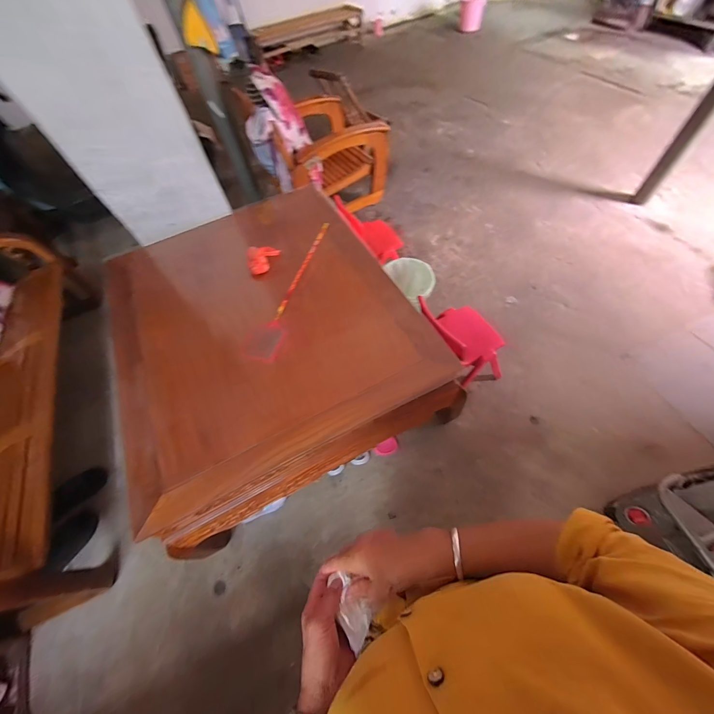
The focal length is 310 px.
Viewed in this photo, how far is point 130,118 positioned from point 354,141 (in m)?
1.161

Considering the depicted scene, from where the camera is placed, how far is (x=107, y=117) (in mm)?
1424

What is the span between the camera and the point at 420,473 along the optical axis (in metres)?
1.303

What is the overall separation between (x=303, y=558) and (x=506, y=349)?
1.292 m

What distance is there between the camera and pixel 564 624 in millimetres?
236

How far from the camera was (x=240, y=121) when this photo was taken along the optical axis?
1.746 meters

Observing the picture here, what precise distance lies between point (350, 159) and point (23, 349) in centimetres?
212.3

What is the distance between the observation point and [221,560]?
1.185 m

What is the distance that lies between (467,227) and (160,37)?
6.970 ft

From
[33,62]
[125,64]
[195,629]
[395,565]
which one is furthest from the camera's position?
[125,64]

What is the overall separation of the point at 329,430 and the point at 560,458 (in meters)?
1.033

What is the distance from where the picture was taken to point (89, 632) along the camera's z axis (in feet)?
3.409

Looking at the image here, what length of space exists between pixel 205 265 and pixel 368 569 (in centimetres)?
141.8

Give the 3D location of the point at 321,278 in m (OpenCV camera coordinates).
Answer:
(-0.148, -0.320, 1.262)

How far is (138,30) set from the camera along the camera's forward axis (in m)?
1.288

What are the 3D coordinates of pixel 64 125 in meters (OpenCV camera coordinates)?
(-1.291, -1.021, 1.354)

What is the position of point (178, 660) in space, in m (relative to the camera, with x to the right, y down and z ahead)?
(-0.601, 1.025, 1.037)

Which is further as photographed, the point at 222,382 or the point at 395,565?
the point at 222,382

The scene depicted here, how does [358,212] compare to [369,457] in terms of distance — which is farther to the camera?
[358,212]

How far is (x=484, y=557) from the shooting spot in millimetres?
366

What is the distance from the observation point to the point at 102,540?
48.73 inches

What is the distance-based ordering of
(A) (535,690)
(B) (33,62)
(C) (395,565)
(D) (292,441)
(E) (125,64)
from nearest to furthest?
(A) (535,690) → (C) (395,565) → (D) (292,441) → (B) (33,62) → (E) (125,64)
